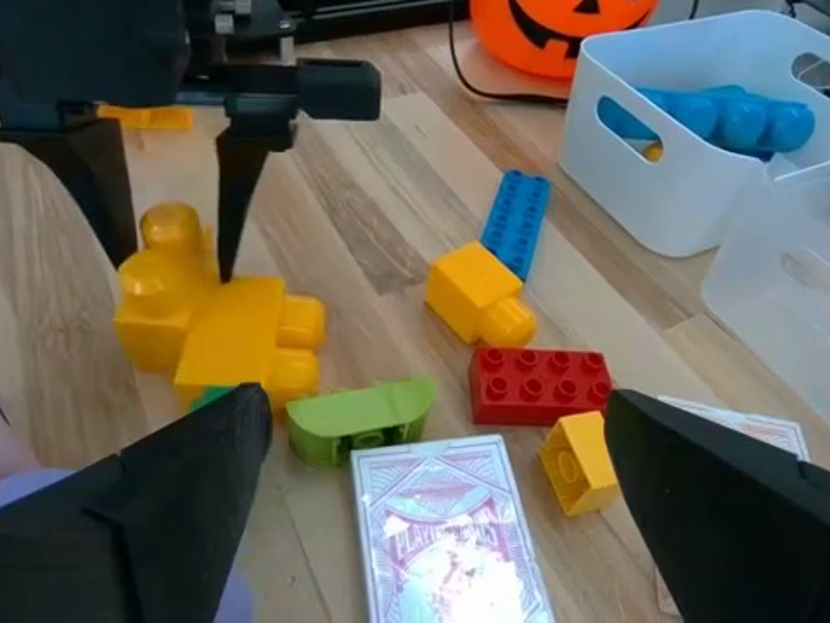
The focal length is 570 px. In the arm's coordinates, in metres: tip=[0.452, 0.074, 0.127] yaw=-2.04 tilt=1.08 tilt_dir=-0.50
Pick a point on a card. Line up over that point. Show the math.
Card: at (448, 518)
Going straight down, the gripper lands at: (396, 590)
Gap right in the picture ≈ 0.021 m
Gap up in the picture ≈ 0.027 m
Picture right, in the arm's axes = (cos(yaw), sin(yaw)) = (cos(-2.04), sin(-2.04)) = (-0.452, -0.892)
Picture up, in the arm's axes = (-sin(yaw), cos(yaw)) = (0.892, -0.452)
Move = gap right * picture right + gap up * picture up = 0.021 * (-0.452, -0.892) + 0.027 * (0.892, -0.452) = (0.015, -0.031) m
Goal = tip + move = (0.452, 0.074) + (0.015, -0.031) = (0.467, 0.043) m
Length of the move = sqrt(0.015^2 + (-0.031)^2) = 0.034 m
Already lined up (within 0.02 m)? 0.034 >= 0.02, so no
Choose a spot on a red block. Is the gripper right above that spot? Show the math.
Red block: at (542, 381)
Going straight down, the gripper lands at: (396, 590)
Gap right in the picture ≈ 0.068 m
Gap up in the picture ≈ 0.089 m
Picture right, in the arm's axes = (cos(yaw), sin(yaw)) = (cos(-2.04), sin(-2.04)) = (-0.452, -0.892)
Picture up, in the arm's axes = (-sin(yaw), cos(yaw)) = (0.892, -0.452)
Move = gap right * picture right + gap up * picture up = 0.068 * (-0.452, -0.892) + 0.089 * (0.892, -0.452) = (0.049, -0.101) m
Goal = tip + move = (0.452, 0.074) + (0.049, -0.101) = (0.501, -0.027) m
Length of the move = sqrt(0.049^2 + (-0.101)^2) = 0.112 m
Lined up (within 0.02 m)? 0.112 >= 0.02, so no
